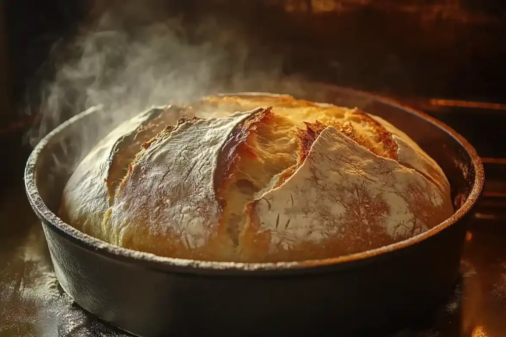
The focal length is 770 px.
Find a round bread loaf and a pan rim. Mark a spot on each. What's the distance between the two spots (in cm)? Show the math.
Round bread loaf: pixel (257, 181), depth ≈ 45.5 cm
Pan rim: pixel (244, 268), depth ≈ 38.5 cm
Difference across the image ≈ 4.3 cm
Depth difference = 45.5 - 38.5 = 7.0 cm
Straight-line distance = √(difference across the image² + depth difference²) = √(4.3² + 7.0²) = 8.2 cm
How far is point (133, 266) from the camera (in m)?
0.398
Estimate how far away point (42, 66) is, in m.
0.649
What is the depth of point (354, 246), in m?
0.436
